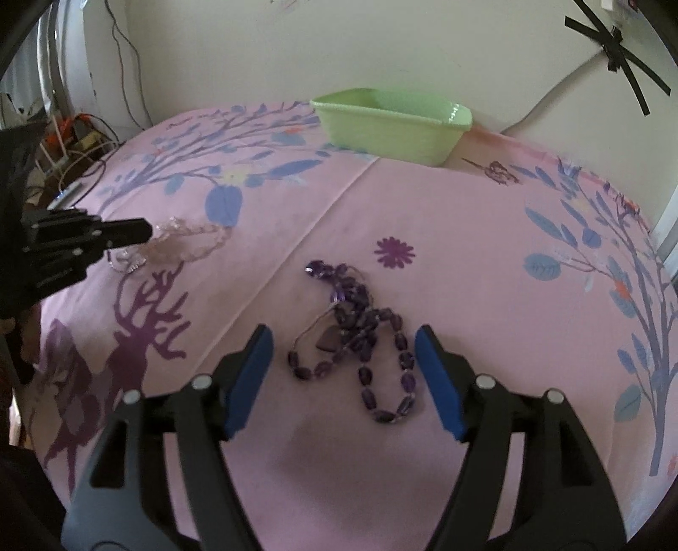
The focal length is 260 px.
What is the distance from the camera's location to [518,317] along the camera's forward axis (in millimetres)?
127

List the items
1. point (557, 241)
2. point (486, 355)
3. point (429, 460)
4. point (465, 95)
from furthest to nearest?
point (465, 95) → point (557, 241) → point (486, 355) → point (429, 460)

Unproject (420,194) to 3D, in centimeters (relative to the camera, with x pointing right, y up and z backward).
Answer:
(6.4, 6.1, -20.5)

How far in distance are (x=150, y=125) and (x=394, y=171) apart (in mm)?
773

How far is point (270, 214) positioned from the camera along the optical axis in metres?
0.188

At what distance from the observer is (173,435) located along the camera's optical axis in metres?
0.086

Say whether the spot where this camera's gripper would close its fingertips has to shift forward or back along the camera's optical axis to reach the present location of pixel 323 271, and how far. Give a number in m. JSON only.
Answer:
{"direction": "forward", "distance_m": 0.020}

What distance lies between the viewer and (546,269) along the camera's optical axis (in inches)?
5.88

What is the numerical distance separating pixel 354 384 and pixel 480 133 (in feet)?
1.261

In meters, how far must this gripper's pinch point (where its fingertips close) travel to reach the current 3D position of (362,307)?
0.018

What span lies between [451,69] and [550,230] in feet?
0.875

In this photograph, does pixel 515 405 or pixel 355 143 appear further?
pixel 355 143

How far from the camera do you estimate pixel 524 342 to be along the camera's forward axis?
0.116 meters

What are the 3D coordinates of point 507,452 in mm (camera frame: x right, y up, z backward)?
(42, -47, -43)

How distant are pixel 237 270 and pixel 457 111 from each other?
0.340 meters

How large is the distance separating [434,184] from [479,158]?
118 millimetres

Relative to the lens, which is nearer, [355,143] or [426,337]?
[426,337]

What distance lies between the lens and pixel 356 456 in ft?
0.287

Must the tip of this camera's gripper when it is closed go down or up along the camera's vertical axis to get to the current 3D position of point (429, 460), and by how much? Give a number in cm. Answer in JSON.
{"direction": "down", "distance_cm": 4.5}

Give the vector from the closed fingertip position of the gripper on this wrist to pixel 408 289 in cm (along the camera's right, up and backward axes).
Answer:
(3.5, 2.4, -1.3)

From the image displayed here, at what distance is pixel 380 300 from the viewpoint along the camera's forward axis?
138 mm

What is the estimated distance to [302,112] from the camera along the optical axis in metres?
0.385

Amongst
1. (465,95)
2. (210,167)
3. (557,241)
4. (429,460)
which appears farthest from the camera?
(465,95)

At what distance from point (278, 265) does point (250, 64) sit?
0.464 m

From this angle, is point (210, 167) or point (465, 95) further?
point (465, 95)

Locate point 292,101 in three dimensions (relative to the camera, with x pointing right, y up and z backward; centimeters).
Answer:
(-9.5, 30.9, -40.8)

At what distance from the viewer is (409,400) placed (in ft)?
0.331
